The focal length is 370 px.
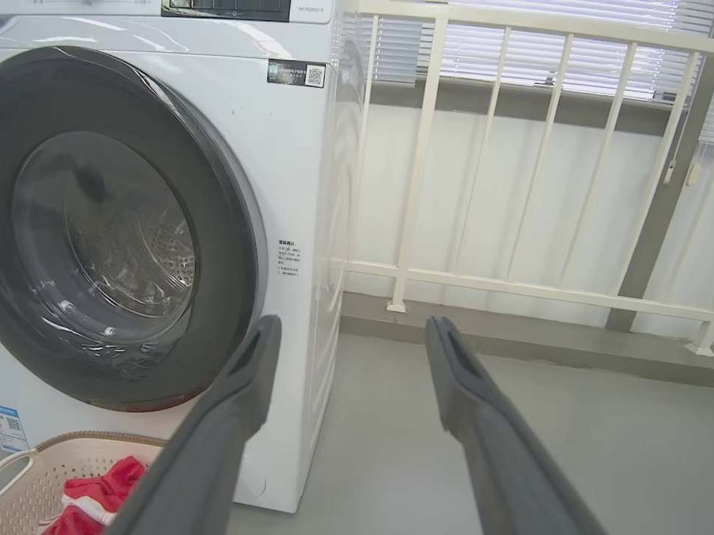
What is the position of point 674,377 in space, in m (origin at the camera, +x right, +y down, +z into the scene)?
(1.131, 0.392, 1.287)

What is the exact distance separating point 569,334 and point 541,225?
0.44 m

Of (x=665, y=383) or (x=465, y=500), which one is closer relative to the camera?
(x=465, y=500)

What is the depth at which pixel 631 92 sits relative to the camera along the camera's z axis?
4.221 feet

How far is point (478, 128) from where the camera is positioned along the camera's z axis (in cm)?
139.4

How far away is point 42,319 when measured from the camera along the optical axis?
1.718 ft

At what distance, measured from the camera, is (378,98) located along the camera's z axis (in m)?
1.39

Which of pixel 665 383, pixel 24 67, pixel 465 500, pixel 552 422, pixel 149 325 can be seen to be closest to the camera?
pixel 24 67

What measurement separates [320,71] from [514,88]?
44.32 inches

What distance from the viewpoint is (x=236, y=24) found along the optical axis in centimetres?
42.3

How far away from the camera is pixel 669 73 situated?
126.1cm

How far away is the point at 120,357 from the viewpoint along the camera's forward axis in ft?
1.70

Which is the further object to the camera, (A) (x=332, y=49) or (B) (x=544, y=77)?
(B) (x=544, y=77)

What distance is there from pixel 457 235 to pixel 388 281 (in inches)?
12.95

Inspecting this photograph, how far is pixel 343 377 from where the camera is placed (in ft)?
3.54

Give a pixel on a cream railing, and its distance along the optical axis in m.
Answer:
(536,289), 1.406 m

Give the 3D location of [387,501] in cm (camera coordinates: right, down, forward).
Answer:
(6.0, 45.5, 67.6)

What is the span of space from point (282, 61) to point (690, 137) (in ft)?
5.10
